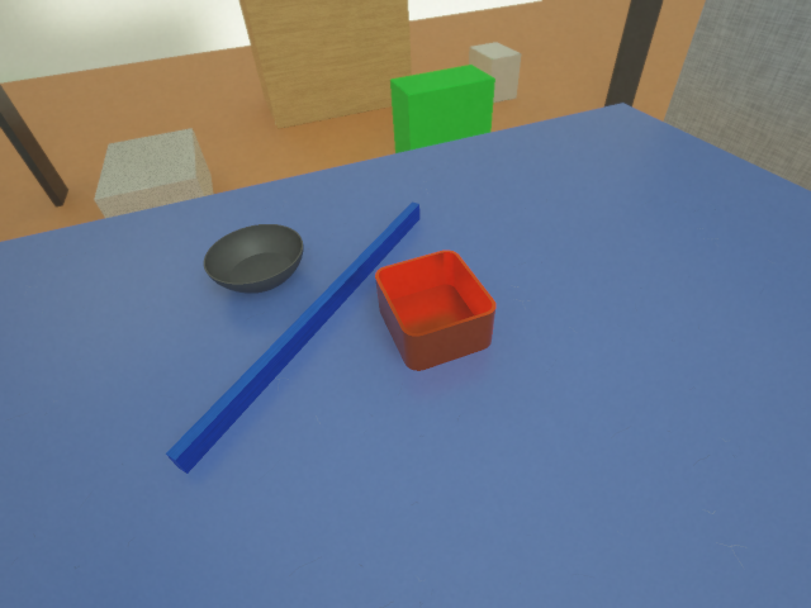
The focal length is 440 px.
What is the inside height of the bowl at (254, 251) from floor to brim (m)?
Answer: about 0.021 meters
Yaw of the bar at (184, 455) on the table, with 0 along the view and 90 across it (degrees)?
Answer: about 32°
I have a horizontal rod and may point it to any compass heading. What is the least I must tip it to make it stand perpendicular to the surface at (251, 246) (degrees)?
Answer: about 40°
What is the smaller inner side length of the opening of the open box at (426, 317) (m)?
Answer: about 0.061 meters
